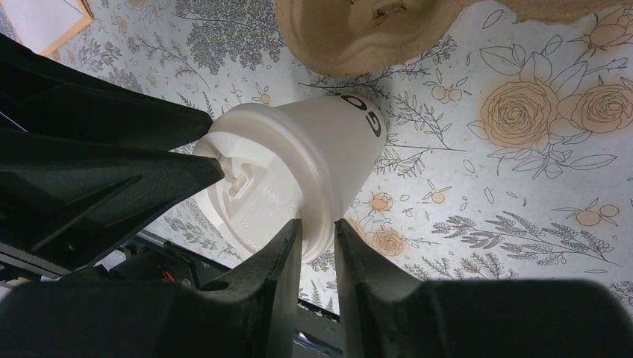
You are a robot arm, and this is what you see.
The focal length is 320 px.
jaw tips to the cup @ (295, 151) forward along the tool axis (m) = 0.020
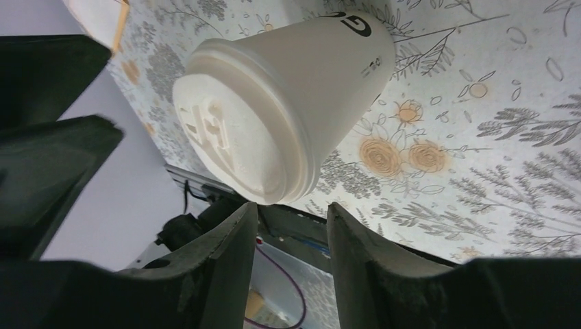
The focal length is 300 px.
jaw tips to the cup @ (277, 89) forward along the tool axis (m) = 0.021
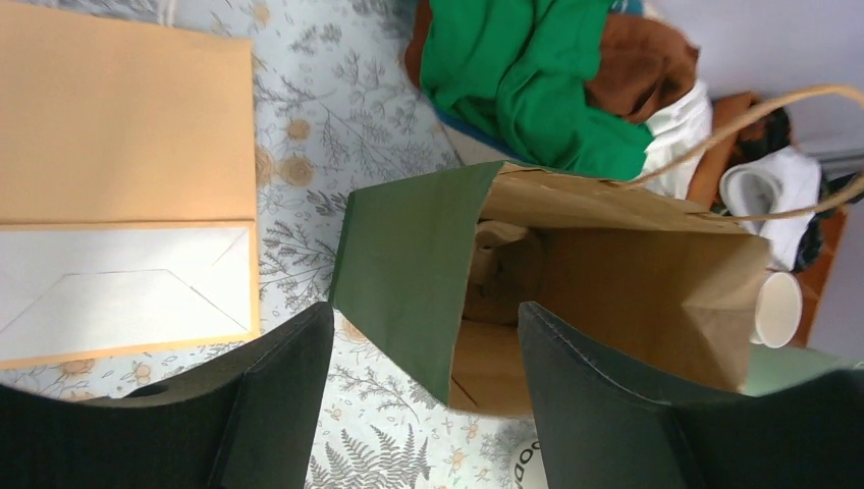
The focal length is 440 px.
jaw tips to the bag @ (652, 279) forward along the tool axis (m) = 0.119
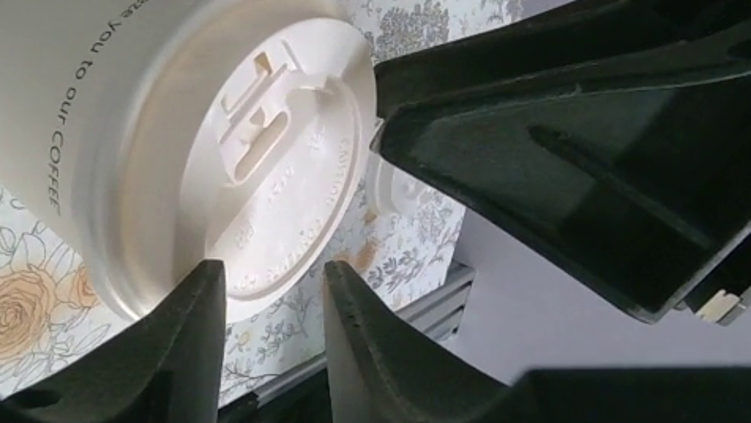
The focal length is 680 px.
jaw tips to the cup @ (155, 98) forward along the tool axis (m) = 0.020
